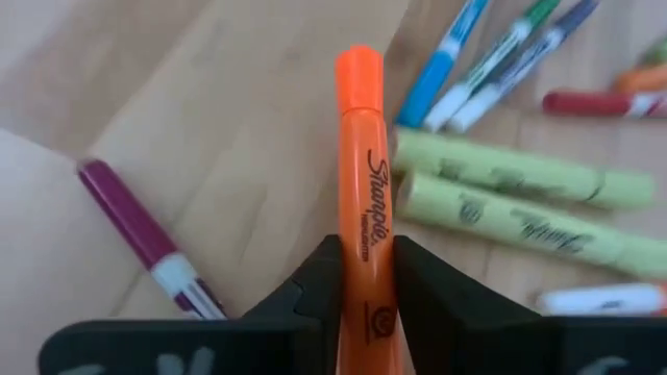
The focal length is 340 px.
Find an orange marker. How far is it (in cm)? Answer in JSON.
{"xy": [369, 339], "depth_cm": 9.1}
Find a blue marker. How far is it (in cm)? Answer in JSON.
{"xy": [429, 82], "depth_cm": 15.5}
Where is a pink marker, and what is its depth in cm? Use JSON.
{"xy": [168, 265], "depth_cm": 11.0}
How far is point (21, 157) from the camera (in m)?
0.123
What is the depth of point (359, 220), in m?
0.099
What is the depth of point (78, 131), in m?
0.130
